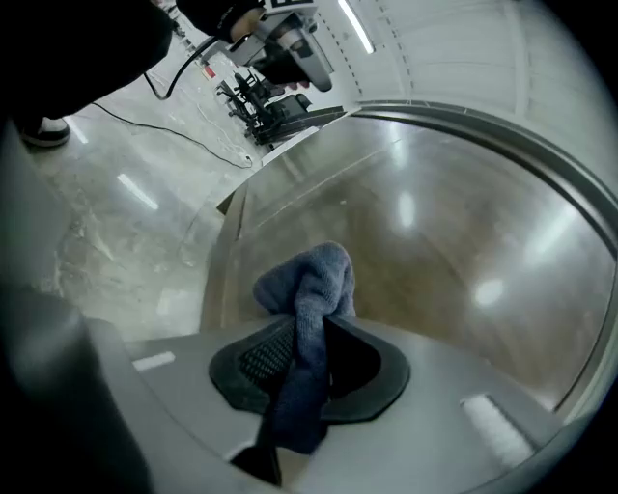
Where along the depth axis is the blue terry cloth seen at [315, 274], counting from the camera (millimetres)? 102 millimetres.
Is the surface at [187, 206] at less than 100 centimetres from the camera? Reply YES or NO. YES.
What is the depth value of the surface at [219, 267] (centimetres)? 27.2 centimetres.
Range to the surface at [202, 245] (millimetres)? 414 millimetres.
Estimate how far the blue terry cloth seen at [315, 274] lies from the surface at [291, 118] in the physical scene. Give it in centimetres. 276.7 centimetres.
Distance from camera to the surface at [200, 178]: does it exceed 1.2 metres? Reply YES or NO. NO.
